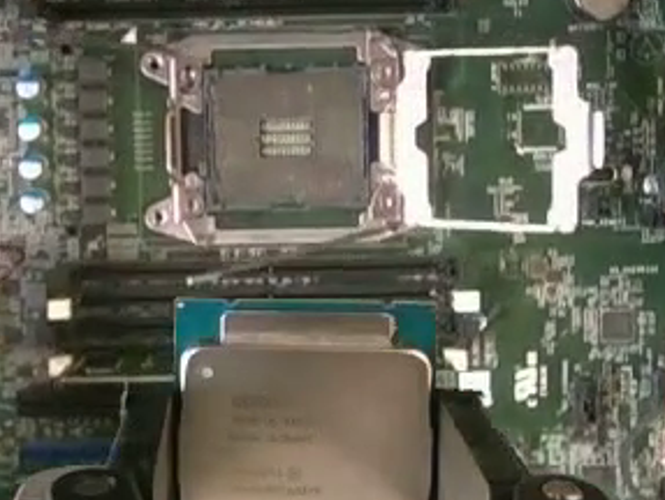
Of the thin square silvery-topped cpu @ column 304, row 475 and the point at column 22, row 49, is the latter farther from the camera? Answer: Yes.
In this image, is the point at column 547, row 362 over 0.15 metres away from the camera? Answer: Yes.
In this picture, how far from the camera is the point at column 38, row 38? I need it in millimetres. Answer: Roughly 316 millimetres.
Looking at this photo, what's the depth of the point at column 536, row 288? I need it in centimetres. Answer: Roughly 35.1 centimetres.
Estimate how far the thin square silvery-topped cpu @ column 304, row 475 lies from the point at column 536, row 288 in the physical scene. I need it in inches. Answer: Roughly 8.1 inches.
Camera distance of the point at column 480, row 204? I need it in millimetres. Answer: Roughly 343 millimetres.
